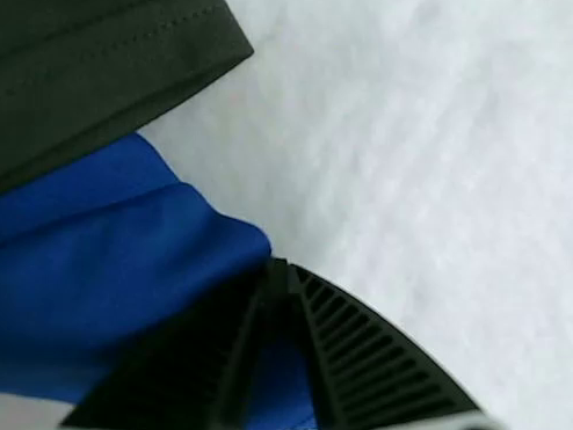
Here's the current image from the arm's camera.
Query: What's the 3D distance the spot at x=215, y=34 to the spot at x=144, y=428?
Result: 79 mm
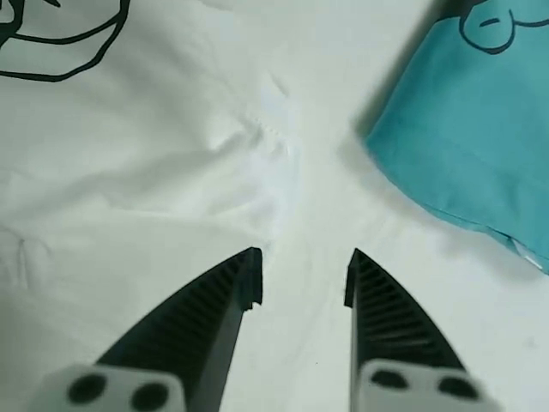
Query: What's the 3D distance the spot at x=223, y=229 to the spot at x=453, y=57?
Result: 151 mm
